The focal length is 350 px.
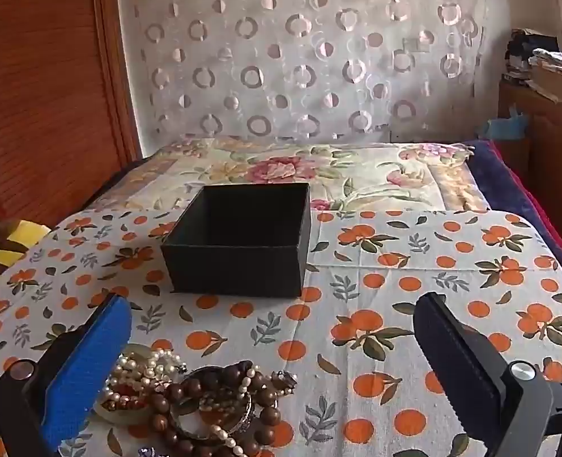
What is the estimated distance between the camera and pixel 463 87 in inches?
71.78

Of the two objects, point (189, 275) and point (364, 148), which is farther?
point (364, 148)

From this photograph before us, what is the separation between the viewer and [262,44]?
192.6 cm

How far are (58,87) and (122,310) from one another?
1.226 m

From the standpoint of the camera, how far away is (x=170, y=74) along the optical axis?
6.884 feet

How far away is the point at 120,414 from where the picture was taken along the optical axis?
8.04 inches

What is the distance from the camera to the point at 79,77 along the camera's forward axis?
3.462ft

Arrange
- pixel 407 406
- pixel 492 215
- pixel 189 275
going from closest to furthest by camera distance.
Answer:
pixel 407 406 → pixel 189 275 → pixel 492 215

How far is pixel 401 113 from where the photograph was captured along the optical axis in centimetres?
201.3

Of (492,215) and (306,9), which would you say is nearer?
(492,215)

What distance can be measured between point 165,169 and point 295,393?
1.195m

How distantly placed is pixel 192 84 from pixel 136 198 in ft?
4.492

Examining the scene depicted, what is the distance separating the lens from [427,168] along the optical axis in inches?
47.09

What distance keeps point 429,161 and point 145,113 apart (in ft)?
6.307

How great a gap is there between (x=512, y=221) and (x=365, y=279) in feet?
0.735

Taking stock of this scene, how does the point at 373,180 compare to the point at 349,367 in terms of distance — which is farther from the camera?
the point at 373,180

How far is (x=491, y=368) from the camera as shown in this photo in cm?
6.7

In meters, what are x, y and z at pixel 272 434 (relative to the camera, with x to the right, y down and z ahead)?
(-0.005, 0.130, 0.193)

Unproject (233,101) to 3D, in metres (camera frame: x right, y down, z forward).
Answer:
(-0.310, -0.821, 2.145)

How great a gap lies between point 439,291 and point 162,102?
2.329 meters

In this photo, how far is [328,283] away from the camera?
329 millimetres

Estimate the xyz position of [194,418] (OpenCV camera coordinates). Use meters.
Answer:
(-0.059, 0.135, 0.214)

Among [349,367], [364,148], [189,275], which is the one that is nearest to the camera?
[349,367]
